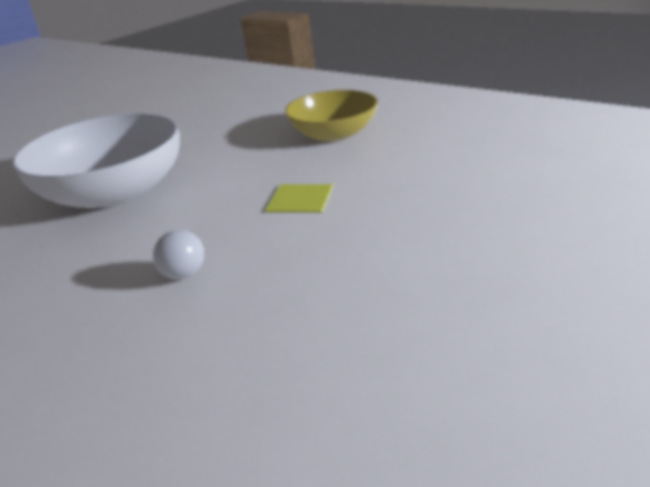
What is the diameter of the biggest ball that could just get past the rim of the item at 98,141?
6.1 in

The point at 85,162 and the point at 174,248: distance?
11.0 in

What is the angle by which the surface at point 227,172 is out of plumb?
90°

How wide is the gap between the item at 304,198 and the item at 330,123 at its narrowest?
3.5 in

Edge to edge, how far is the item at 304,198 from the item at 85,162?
4.4 in

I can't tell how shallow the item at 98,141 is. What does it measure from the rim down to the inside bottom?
2.2 in

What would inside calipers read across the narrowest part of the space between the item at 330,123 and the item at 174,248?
9.0 in

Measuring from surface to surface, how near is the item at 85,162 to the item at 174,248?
4.3 in

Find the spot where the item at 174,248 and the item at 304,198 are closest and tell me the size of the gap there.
3.5 in

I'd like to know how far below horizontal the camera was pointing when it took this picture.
32°

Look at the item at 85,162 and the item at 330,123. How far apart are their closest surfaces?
4.9 in

